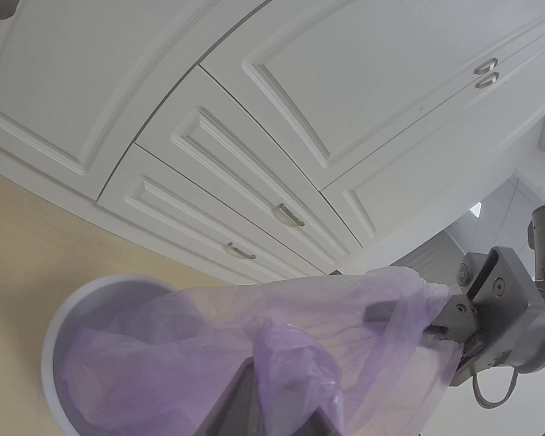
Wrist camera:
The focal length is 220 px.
1. closest to cam between the surface at (386, 179) and the surface at (180, 89)? Return JSON.
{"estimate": "surface at (180, 89)"}
2. Please tell me the depth of the surface at (393, 219) as seen from the camera. (Unit: centimetres) Roughly is fine. Return JSON.
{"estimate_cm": 74}
3. I'm checking: the surface at (398, 105) further than 20 centimetres from the camera? Return JSON.
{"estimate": true}
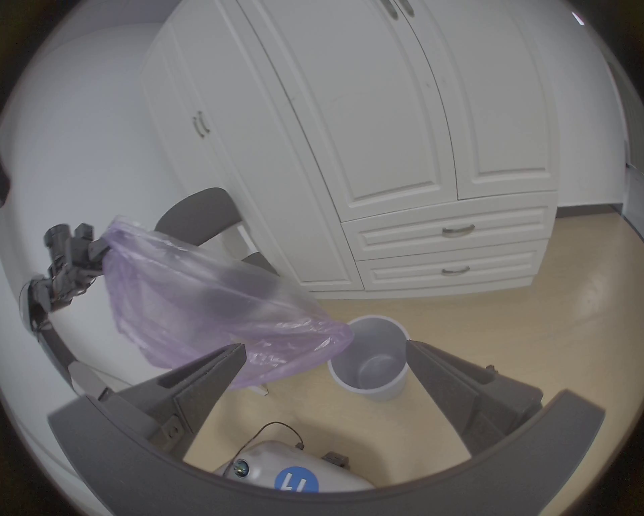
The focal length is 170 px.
4. closest to cam between the surface at (394, 146) and the surface at (316, 415)? Return JSON.
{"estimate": "surface at (394, 146)"}
5. Please tell me the depth of the surface at (401, 179) as seen from the camera. (Unit: centimetres) Roughly is fine. Return JSON.
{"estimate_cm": 46}
6. I'm checking: the surface at (369, 140) further than 100 centimetres from the camera? Return JSON.
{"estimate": false}
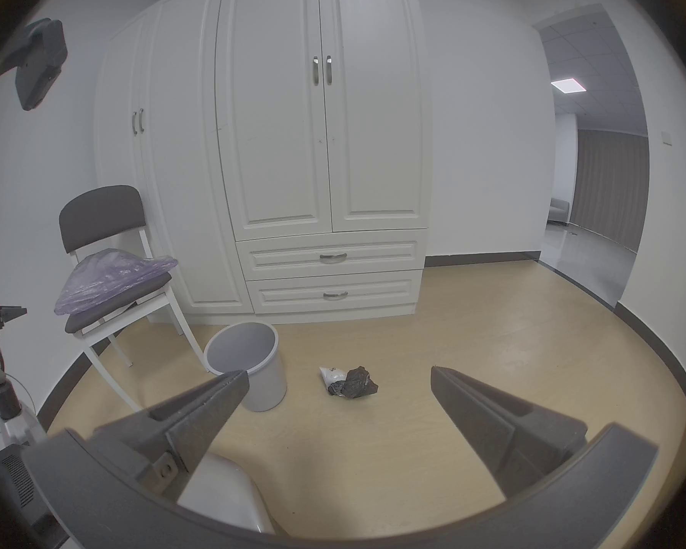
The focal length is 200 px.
7. closest to cam between the surface at (411, 331) and the surface at (347, 143)? Return JSON.
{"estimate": "surface at (347, 143)"}
8. Please tell me the depth of the surface at (517, 272) as seen from the camera. (Unit: centimetres) Roughly is fine. Return JSON.
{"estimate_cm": 136}
9. I'm checking: the surface at (399, 300) further than 220 centimetres from the camera? Return JSON.
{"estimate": false}
